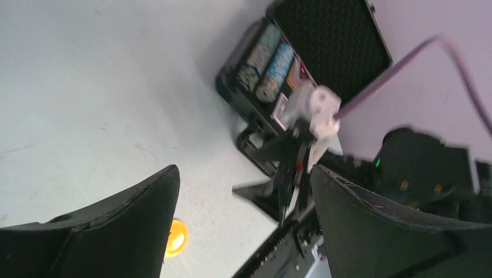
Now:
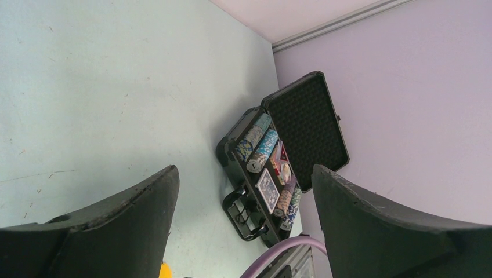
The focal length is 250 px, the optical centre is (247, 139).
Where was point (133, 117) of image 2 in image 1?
[90, 67]
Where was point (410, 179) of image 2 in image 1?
[480, 71]
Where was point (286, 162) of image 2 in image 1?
[310, 81]
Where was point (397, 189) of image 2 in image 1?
[460, 88]
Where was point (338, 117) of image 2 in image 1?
[372, 9]
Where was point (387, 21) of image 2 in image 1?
out of view
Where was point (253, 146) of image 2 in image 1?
[259, 71]
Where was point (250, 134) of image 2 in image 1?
[253, 56]
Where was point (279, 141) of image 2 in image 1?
[297, 56]
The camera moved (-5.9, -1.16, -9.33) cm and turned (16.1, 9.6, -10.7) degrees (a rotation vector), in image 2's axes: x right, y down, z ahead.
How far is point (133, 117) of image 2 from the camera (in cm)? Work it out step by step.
Match in image 1: (90, 67)
Lens distortion: small
With the camera's turn undone = (90, 67) rotated by (-16.1, -9.6, 10.7) degrees = (48, 101)
Shift in x = 48 - 133 = -85 px
Pixels from centre = 48 - 247 = -199 px
Depth = (focal length * move right - pixels from centre * move ahead) / shift = (250 * (-5.9) - (-199) * (-9.33)) / (-85) = (-1475 - 1856.67) / (-85) = -3331.67 / (-85) = 39.2 cm
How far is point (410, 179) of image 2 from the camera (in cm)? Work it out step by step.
Match in image 1: (480, 71)
Lens distortion: small
With the camera's turn undone = (480, 71) rotated by (-16.1, -9.6, 10.7) degrees = (411, 181)
Shift in y = 181 - 179 = 2 px, too small to triangulate
Estimated depth ~ 76.5 cm
